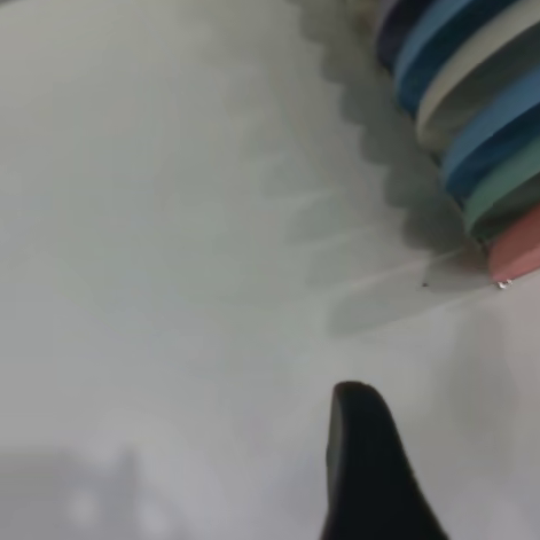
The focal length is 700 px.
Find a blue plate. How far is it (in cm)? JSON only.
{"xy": [532, 107], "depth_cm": 40.6}
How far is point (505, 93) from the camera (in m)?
0.421
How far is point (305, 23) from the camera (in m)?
0.590
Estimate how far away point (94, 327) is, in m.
0.486
